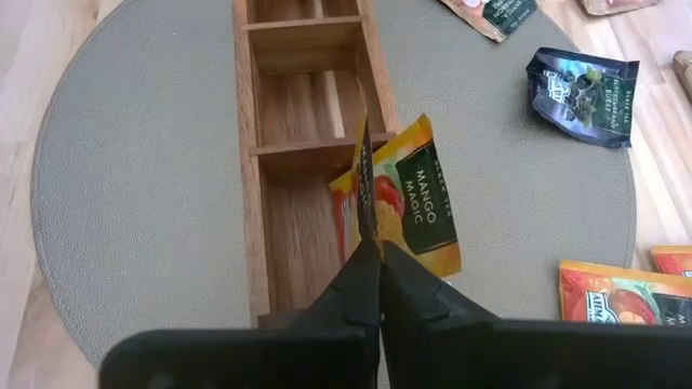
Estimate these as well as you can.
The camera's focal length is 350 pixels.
In a horizontally flipped copy of this image, which side of the orange sachet seen at x=416, y=202 would the dark sachet seen at x=584, y=97 be on, left or right?
(A) right (B) left
-> B
One person says the orange sachet seen at x=416, y=202 is left of the dark sachet seen at x=584, y=97 in the camera view; another says right. Which word did the correct person use: right or left?
(A) right (B) left
-> B
Measuring in pixels up from the bottom edge of the photo, is the orange sachet seen at x=416, y=202 at a lesser height than the dark sachet seen at x=584, y=97?
(A) no (B) yes
-> B
If the photo is trimmed a little at a time from the bottom, which of the orange sachet seen at x=416, y=202 or the dark sachet seen at x=584, y=97 gets cut off first?
(A) the orange sachet (B) the dark sachet
-> A
